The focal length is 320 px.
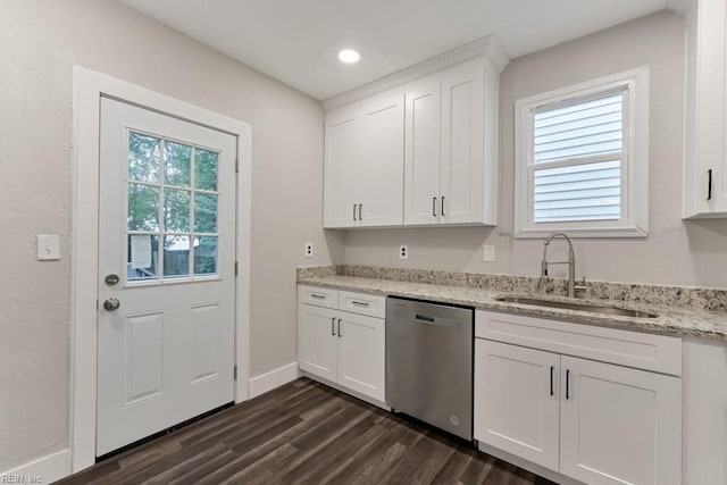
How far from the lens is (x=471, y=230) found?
2555 millimetres

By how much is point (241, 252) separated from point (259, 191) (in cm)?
51

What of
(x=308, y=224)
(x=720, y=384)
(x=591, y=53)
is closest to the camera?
(x=720, y=384)

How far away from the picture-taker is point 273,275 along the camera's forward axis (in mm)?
2699

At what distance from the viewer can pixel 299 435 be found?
206cm

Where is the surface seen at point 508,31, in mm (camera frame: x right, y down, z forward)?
(930, -1356, 2062)

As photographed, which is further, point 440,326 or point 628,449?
point 440,326

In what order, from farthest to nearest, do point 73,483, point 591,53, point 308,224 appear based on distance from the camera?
point 308,224 → point 591,53 → point 73,483

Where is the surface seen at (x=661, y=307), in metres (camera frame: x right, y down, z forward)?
(1.68, 0.37, 1.81)

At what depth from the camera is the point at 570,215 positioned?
7.00 feet

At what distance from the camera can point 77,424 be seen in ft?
5.54

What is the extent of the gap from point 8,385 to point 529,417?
2577 millimetres

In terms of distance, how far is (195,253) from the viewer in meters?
2.21

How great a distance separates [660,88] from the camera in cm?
188

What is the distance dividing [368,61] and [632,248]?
2.18 meters

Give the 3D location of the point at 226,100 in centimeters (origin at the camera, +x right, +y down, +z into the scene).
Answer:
(-101, -105, 237)

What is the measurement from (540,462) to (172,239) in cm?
249

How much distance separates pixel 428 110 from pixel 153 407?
108 inches

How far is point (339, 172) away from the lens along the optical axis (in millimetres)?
3035

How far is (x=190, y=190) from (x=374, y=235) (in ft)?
5.33

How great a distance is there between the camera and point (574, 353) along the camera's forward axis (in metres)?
1.58

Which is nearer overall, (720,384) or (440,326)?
(720,384)

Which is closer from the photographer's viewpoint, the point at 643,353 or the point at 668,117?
the point at 643,353
